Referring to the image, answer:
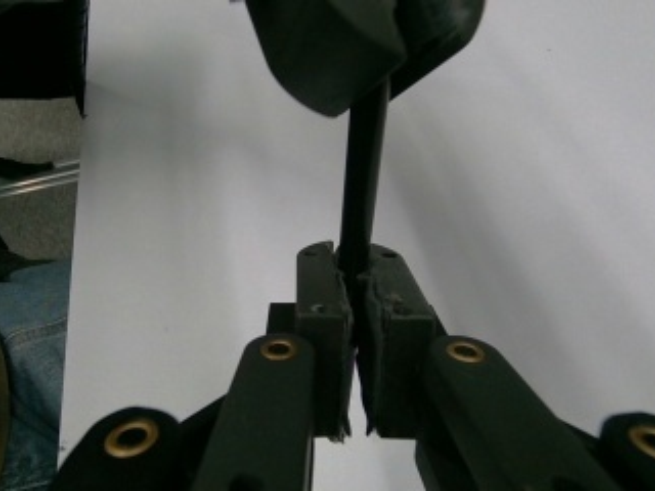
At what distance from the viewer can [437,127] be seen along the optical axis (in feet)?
0.829

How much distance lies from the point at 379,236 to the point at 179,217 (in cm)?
10.4

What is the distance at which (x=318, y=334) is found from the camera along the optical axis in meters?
0.078

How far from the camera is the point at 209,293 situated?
202 mm

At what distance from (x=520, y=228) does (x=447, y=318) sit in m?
0.060

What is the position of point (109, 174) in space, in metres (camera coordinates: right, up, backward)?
(-0.126, 0.041, -0.250)

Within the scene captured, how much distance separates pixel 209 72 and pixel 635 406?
0.952 feet

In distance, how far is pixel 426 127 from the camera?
0.253m

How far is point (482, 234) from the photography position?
0.692 ft

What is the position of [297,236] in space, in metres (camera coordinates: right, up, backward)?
(-0.015, 0.005, -0.217)

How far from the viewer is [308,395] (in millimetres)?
61

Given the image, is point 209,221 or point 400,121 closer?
point 209,221

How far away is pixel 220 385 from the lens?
0.584 feet

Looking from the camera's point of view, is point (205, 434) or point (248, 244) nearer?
point (205, 434)

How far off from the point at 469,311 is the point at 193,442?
0.151 metres

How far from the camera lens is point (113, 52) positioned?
0.316 m
